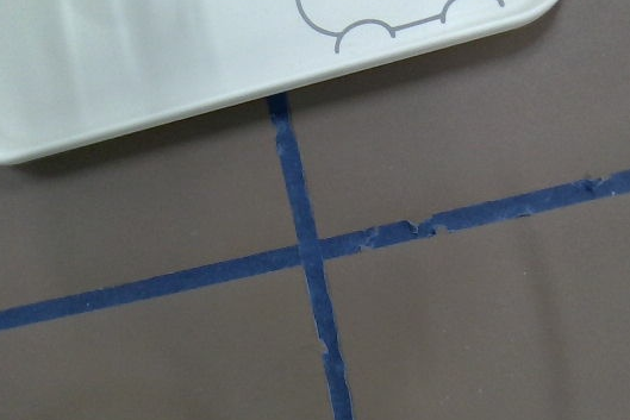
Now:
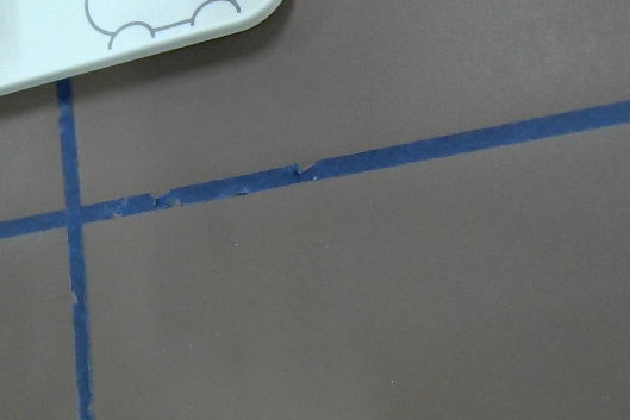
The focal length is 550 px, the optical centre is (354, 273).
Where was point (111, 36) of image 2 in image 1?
[337, 37]
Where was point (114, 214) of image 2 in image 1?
[364, 247]
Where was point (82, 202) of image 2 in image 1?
[320, 235]
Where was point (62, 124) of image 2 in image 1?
[281, 145]
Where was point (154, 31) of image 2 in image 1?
[393, 30]
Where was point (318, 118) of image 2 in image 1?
[610, 125]
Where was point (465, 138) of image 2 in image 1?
out of view
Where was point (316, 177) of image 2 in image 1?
[614, 192]
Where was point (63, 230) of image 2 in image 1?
[299, 268]
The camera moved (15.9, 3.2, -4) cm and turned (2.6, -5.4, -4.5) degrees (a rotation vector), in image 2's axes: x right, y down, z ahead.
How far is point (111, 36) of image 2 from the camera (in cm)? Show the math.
Match in image 1: (337, 37)
Lens distortion: small
Without the rotation = (337, 37) rotated by (-2.6, 5.4, 4.5) degrees = (406, 67)
Parallax in x = 406 − 111 = 295 px
Pixels from centre = 406 − 354 = 52 px
Depth = (focal length × move right − pixels from centre × move ahead) / parallax = (550 × 15.9 − 52 × (-4)) / 295 = (8745 − (-208)) / 295 = 8953 / 295 = 30.3 cm
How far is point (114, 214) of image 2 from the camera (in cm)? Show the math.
Match in image 1: (364, 247)
Lens distortion: small
Without the rotation = (364, 247) rotated by (-2.6, 5.4, 4.5) degrees = (417, 275)
Parallax in x = 417 − 114 = 303 px
Pixels from centre = 417 − 354 = 63 px
Depth = (focal length × move right − pixels from centre × move ahead) / parallax = (550 × 15.9 − 63 × (-4)) / 303 = (8745 − (-252)) / 303 = 8997 / 303 = 29.7 cm
